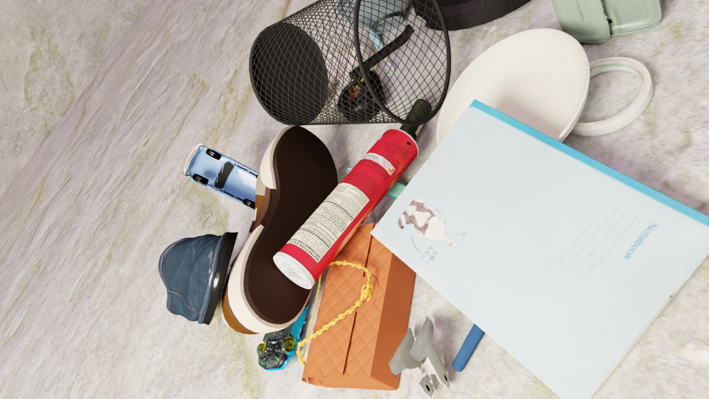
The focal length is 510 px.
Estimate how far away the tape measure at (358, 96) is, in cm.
76.2
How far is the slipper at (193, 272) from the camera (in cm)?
64.7
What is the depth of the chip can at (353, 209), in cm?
58.0
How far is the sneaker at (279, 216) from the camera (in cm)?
64.9
